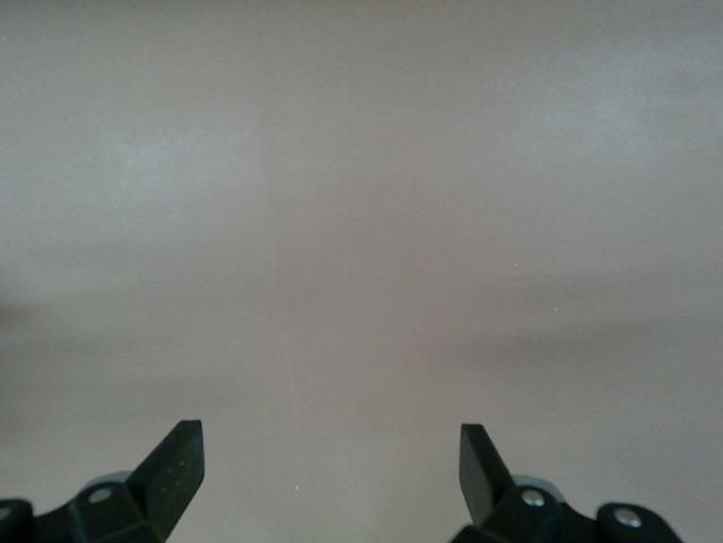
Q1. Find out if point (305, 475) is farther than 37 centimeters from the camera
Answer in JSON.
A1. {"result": true}

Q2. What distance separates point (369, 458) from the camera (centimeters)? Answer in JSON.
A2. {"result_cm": 59.8}

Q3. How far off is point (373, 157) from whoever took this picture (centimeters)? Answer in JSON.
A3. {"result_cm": 53.7}

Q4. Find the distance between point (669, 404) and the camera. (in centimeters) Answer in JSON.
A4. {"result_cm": 58.0}

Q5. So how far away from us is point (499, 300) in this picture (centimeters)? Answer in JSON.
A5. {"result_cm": 56.2}

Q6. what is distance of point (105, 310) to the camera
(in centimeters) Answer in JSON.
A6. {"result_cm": 56.9}

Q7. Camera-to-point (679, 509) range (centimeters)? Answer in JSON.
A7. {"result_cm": 60.5}

